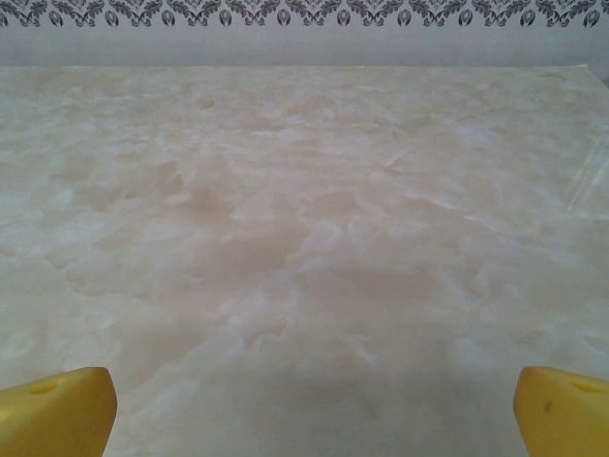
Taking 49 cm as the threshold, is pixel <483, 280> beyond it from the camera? no
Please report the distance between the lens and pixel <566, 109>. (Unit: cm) 34.8 cm or so.
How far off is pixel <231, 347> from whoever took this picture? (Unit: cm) About 19.6 cm from the camera.
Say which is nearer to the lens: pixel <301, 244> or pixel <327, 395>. Pixel <327, 395>, it seems.
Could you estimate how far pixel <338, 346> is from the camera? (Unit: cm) Around 19.4 cm.
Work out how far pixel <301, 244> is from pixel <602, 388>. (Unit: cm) Somewhere around 17.9 cm.
